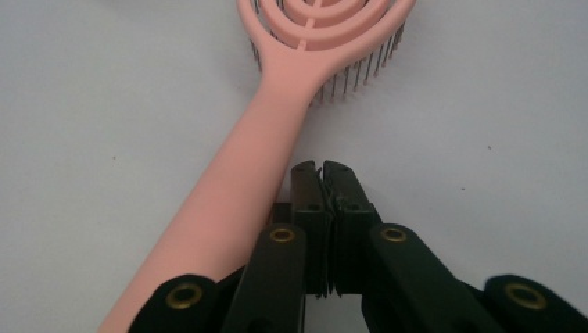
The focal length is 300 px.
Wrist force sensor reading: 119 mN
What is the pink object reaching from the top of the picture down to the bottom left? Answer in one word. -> Hairbrush
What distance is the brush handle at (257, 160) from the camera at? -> 9 centimetres.
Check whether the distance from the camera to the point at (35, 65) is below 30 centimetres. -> Yes.
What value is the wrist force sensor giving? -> It reads 119 mN.
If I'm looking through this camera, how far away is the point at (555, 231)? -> 12 centimetres.
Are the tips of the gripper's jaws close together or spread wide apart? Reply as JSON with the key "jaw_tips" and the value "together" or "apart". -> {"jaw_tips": "together"}
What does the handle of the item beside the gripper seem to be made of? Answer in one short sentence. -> It seems to be made of smooth plastic.
